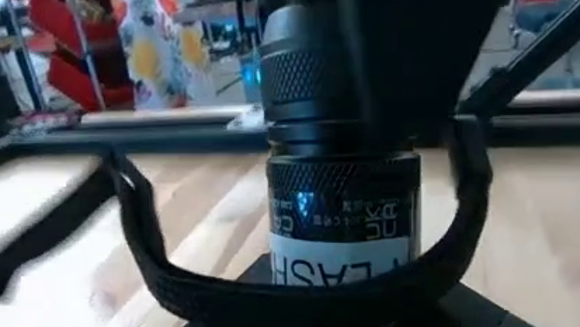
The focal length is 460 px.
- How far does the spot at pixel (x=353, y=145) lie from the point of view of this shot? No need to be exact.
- 7 cm
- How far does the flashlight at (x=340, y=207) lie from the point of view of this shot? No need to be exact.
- 7 cm
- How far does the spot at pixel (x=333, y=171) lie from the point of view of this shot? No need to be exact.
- 7 cm
